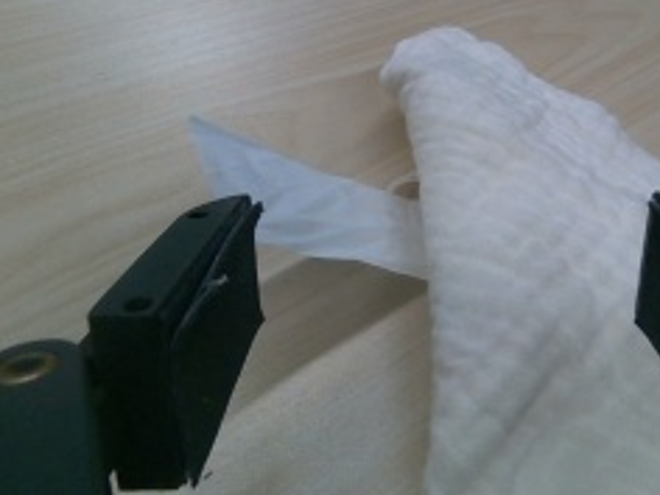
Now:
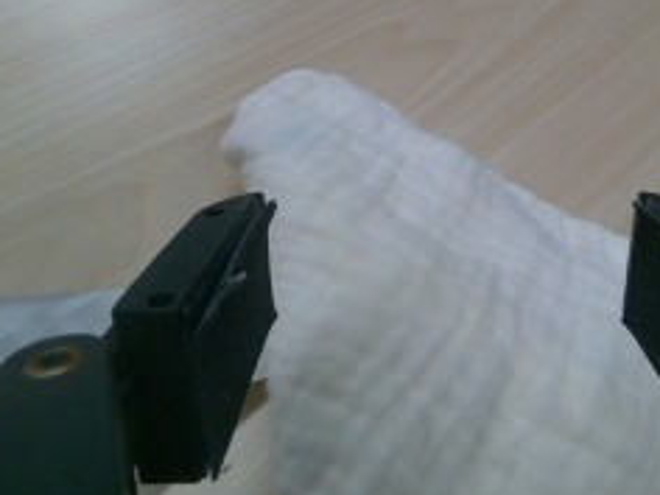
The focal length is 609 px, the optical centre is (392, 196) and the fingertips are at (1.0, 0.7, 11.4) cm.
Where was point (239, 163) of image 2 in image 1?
[397, 89]
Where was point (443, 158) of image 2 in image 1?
[584, 111]
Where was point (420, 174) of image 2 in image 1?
[564, 120]
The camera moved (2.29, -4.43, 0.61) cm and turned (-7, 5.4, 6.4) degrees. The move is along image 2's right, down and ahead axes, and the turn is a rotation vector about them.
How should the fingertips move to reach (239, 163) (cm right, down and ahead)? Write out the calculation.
Same point in image 1: (397, 89)
Lens distortion: small
Corrected for the turn = (397, 89) rotated by (7, -5.4, -6.4) degrees = (322, 13)
Shift in y = 13 - 163 = -150 px
Pixels from centre = 13 - 196 = -183 px
Depth = (focal length · move down - pixels from centre · move ahead) / shift = (609 · (-4.43) - (-183) · 0.61) / (-150) = (-2697.87 - (-111.63)) / (-150) = -2586.24 / (-150) = 17.2 cm
Right of the camera = (x - centre x) · depth / focal length = (239 - 392) · 17.2 / 609 = -4.3 cm
Down from the camera = (y - centre y) · depth / focal length = (163 - 196) · 17.2 / 609 = -0.9 cm
Offset = (right, down, depth) - fingertips = (-4.3, -0.9, 17.2) - (1.0, 0.7, 11.4) = (-5.3, -1.6, 5.8) cm
Is that point where the fingertips would close? no
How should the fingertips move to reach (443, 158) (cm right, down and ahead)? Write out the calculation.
Same point in image 1: (584, 111)
Lens distortion: small
Corrected for the turn = (584, 111) rotated by (7, -5.4, -6.4) degrees = (512, 19)
Shift in y = 19 - 158 = -139 px
Pixels from centre = 19 - 196 = -177 px
Depth = (focal length · move down - pixels from centre · move ahead) / shift = (609 · (-4.43) - (-177) · 0.61) / (-139) = (-2697.87 - (-107.97)) / (-139) = -2589.9 / (-139) = 18.6 cm
Right of the camera = (x - centre x) · depth / focal length = (443 - 392) · 18.6 / 609 = 1.6 cm
Down from the camera = (y - centre y) · depth / focal length = (158 - 196) · 18.6 / 609 = -1.2 cm
Offset = (right, down, depth) - fingertips = (1.6, -1.2, 18.6) - (1.0, 0.7, 11.4) = (0.6, -1.9, 7.2) cm
Is that point where the fingertips would close? no
